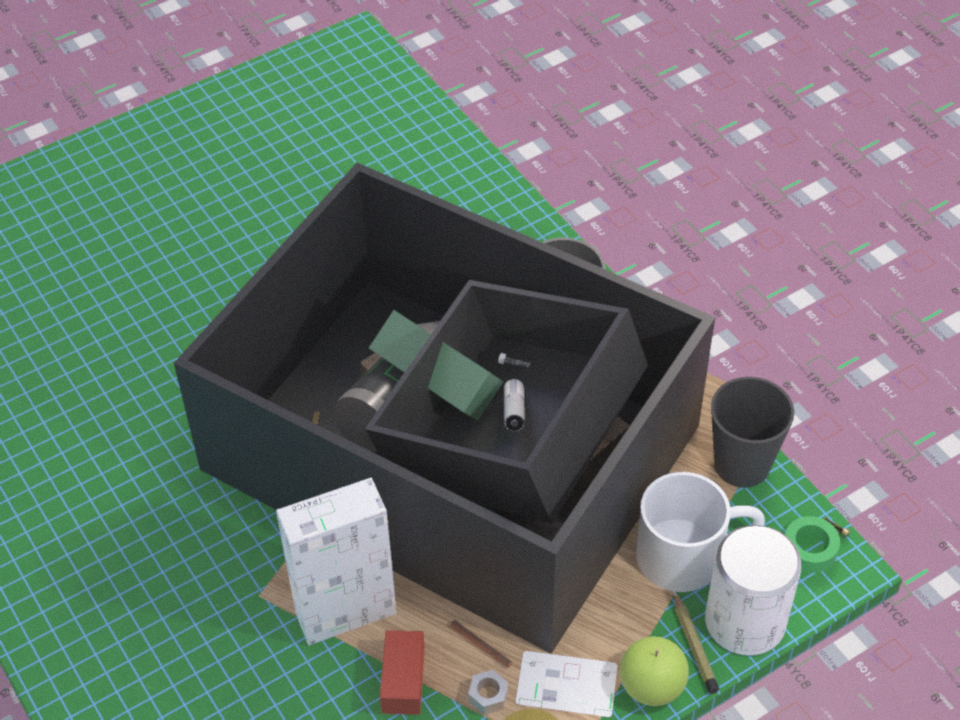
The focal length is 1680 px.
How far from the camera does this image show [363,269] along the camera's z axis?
178.9 cm

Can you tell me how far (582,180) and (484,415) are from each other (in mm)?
1592

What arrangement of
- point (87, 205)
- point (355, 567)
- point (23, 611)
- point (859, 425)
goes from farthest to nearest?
point (859, 425), point (87, 205), point (23, 611), point (355, 567)

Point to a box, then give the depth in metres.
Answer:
[402,672], 1.489 metres

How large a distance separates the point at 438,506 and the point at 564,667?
0.663 feet

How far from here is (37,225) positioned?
6.161 ft

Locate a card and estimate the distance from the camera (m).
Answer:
[567, 684], 1.514 m

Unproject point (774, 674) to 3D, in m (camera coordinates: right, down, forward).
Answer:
(0.432, 0.462, 2.472)

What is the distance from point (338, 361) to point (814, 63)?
1846 mm

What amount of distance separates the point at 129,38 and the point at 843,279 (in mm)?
1492

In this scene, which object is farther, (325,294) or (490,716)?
(325,294)

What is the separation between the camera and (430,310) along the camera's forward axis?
1788 mm

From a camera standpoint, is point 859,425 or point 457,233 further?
point 859,425

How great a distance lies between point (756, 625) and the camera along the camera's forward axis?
4.871ft

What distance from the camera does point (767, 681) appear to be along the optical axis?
8.087 ft

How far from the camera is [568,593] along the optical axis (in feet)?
4.909

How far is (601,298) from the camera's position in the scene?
1.618 m

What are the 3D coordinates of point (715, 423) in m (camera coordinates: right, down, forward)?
(0.222, 0.060, 1.584)

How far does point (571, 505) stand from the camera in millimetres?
1631
